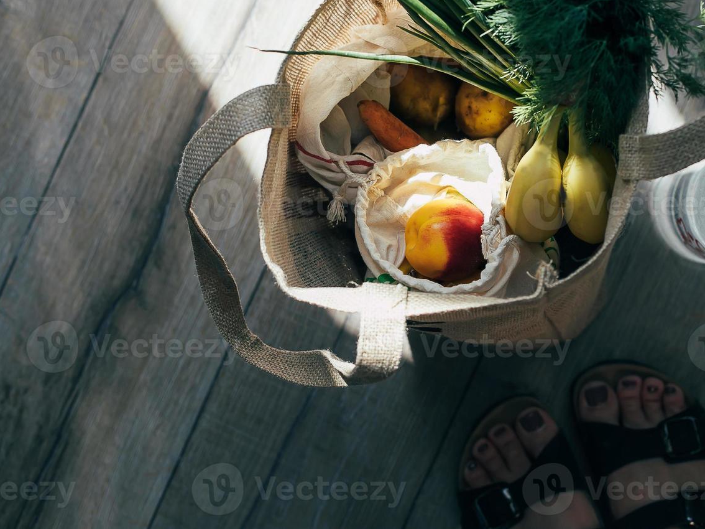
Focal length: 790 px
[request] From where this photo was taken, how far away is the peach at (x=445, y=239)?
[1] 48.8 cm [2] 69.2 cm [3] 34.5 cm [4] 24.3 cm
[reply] [2]
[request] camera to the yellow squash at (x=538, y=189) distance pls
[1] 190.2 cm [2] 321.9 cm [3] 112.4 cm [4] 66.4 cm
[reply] [4]
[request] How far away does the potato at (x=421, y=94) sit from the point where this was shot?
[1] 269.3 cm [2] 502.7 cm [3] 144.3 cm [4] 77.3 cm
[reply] [4]
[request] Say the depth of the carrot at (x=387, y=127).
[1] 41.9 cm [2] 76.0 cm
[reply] [2]
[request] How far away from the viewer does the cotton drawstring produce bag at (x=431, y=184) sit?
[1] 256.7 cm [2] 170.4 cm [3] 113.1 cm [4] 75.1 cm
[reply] [4]
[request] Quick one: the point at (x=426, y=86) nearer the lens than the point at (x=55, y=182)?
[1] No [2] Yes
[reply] [2]
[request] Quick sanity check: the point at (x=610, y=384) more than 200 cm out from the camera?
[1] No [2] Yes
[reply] [1]
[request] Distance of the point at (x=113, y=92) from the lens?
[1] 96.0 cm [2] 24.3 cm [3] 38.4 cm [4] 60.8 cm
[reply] [1]
